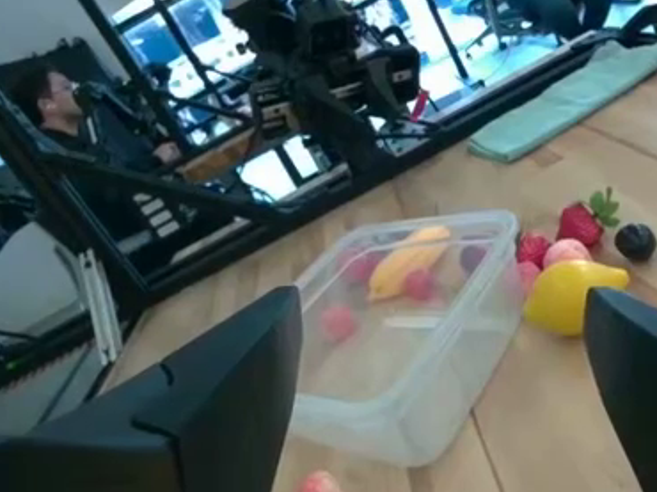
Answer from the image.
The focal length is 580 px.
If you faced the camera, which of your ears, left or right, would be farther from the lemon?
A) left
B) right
B
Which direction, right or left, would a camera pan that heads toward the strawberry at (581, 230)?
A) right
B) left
A
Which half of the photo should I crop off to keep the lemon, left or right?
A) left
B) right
A
